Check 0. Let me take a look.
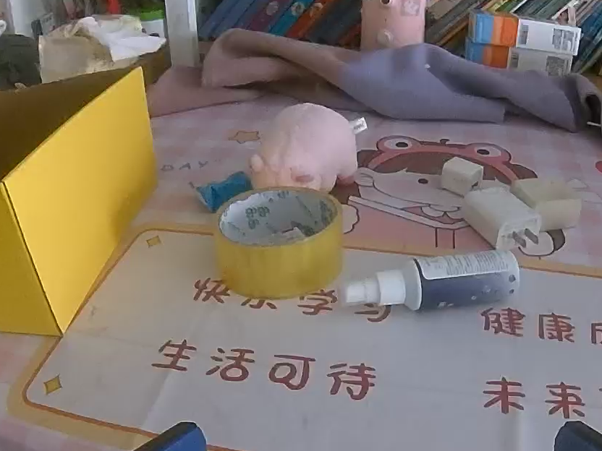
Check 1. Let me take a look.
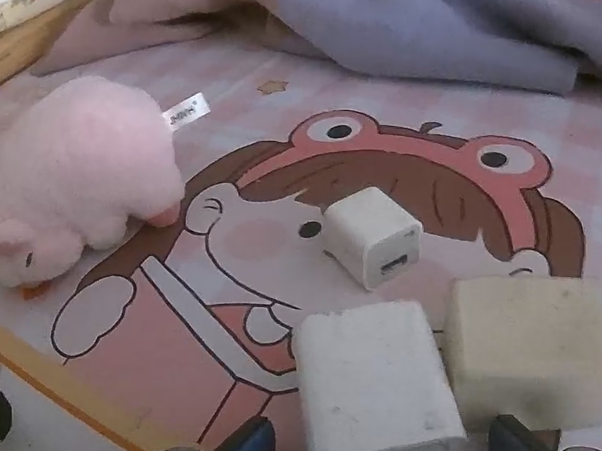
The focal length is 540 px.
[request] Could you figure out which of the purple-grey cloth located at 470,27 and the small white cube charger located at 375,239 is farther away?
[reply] purple-grey cloth
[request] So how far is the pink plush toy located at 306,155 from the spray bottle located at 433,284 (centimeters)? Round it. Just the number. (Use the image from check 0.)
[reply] 15
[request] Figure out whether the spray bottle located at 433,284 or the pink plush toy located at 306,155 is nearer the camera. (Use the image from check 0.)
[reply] spray bottle
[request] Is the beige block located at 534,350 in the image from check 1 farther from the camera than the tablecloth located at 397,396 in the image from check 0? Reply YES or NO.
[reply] NO.
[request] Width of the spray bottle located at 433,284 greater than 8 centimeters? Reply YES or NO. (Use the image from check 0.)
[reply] NO.
